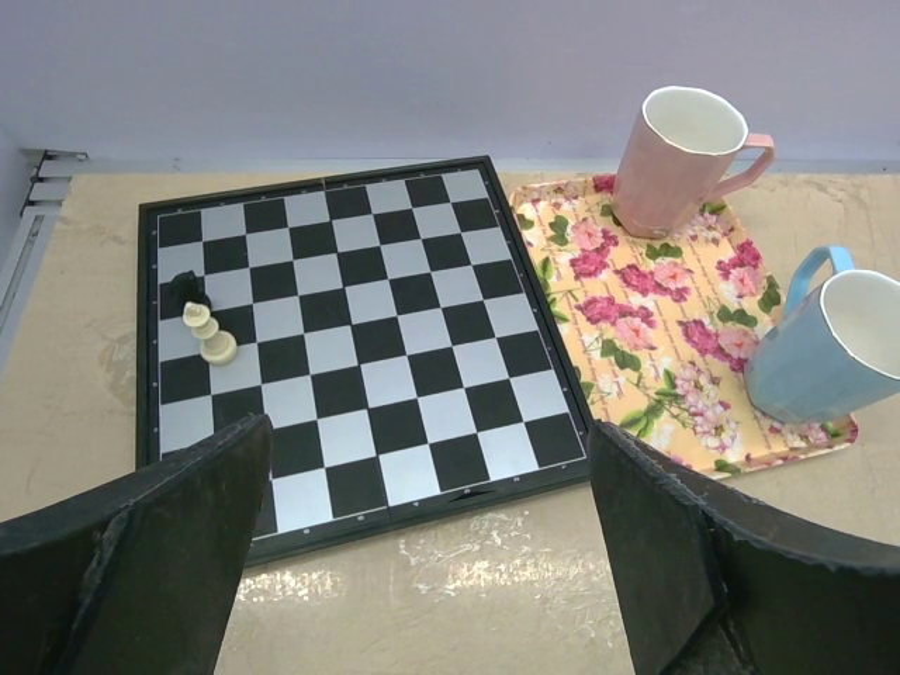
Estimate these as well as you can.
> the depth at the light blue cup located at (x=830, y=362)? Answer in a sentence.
The light blue cup located at (x=830, y=362) has a depth from the camera of 13.6 in.
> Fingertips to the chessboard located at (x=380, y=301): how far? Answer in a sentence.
The straight-line distance between the gripper tips and the chessboard located at (x=380, y=301) is 11.8 in.
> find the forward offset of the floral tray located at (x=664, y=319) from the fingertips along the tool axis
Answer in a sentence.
Ignoring sideways offset, the floral tray located at (x=664, y=319) is ahead of the fingertips along the gripper's axis by 9.6 in.
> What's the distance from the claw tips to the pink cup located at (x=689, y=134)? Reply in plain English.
Straight-line range from the fingertips to the pink cup located at (x=689, y=134): 16.6 in.
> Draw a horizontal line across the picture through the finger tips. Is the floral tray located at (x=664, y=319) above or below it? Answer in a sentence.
The floral tray located at (x=664, y=319) appears above the finger tips in the picture.
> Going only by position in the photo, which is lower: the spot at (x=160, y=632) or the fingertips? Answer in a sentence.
In the photo, the spot at (x=160, y=632) appears lower than the fingertips.
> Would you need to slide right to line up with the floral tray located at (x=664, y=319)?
yes
